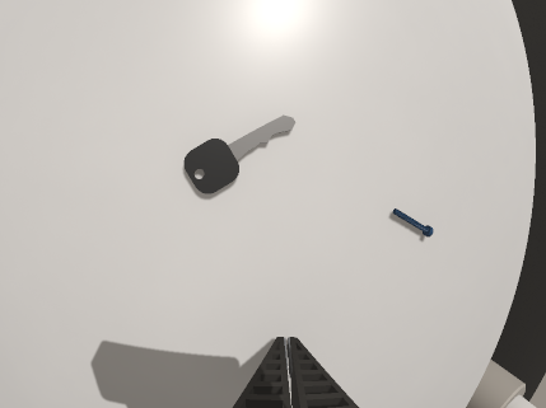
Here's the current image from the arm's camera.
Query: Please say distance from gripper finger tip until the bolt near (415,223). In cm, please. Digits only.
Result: 8.4
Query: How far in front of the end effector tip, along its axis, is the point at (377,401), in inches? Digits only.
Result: 0.4
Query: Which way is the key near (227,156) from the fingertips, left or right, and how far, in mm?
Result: left: 24
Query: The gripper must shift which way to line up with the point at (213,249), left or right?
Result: left
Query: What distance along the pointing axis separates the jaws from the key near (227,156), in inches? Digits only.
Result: 0.3
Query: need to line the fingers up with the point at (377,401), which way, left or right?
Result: right
